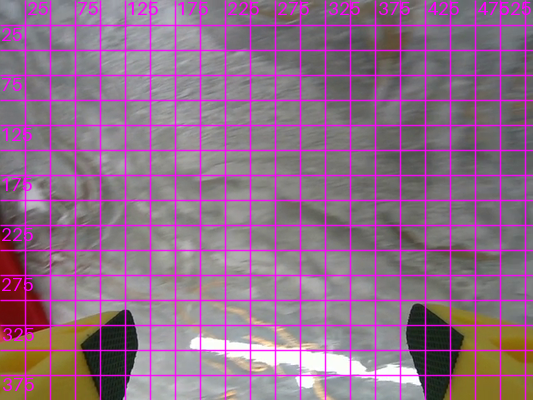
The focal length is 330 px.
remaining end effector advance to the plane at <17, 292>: 0.072 meters
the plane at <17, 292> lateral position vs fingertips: 0.141 meters left
